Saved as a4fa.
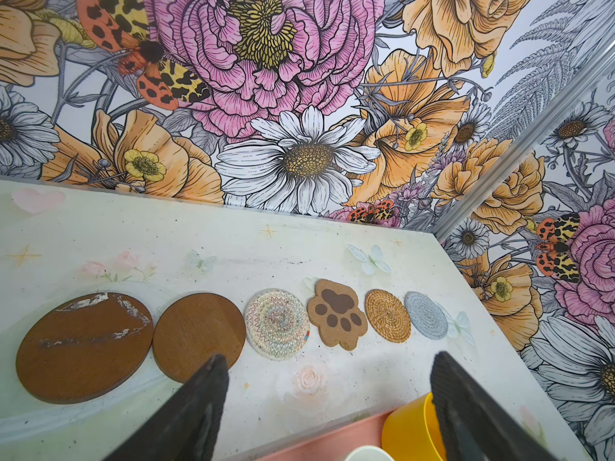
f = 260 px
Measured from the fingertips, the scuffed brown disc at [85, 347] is 324 millimetres away.
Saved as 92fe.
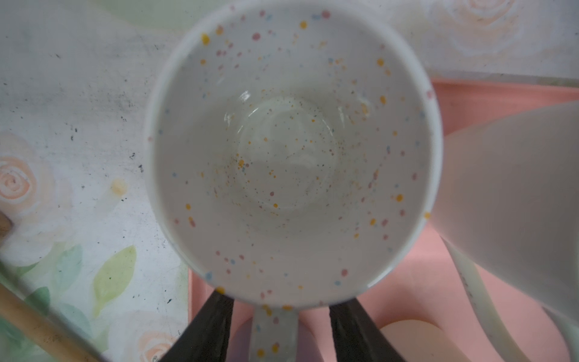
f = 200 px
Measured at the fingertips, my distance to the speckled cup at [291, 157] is 82 millimetres.
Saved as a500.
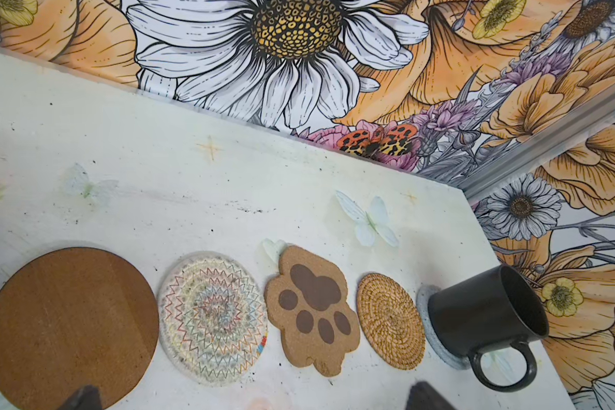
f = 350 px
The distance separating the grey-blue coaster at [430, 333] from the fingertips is 424 millimetres.
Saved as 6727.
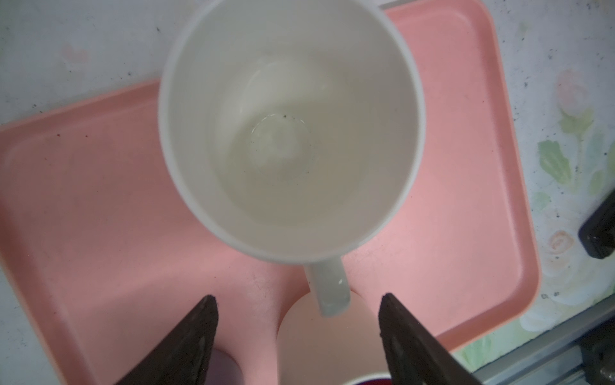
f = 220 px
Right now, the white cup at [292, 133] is 111 millimetres from the gripper tips.
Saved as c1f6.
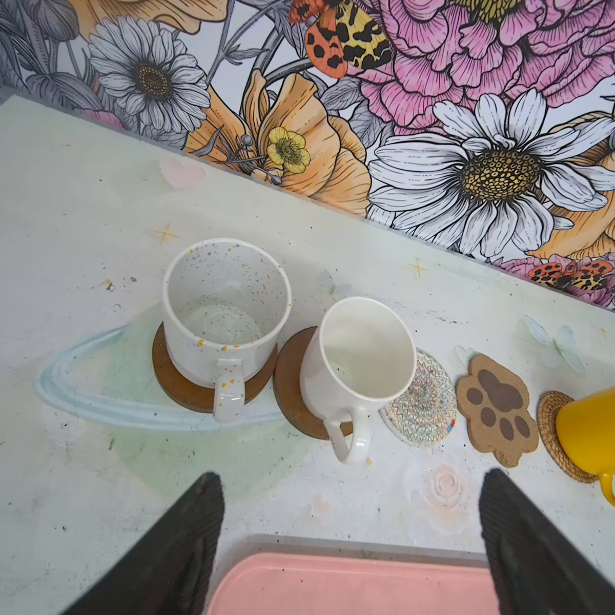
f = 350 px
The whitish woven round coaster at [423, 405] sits 384 millimetres from the camera.
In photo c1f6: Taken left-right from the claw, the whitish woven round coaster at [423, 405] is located 81 millimetres to the right.
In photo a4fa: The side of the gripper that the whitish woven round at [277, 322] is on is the left.
